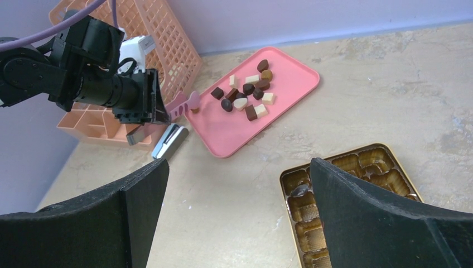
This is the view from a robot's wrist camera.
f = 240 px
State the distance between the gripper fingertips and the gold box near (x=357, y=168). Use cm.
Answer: 31.0 cm
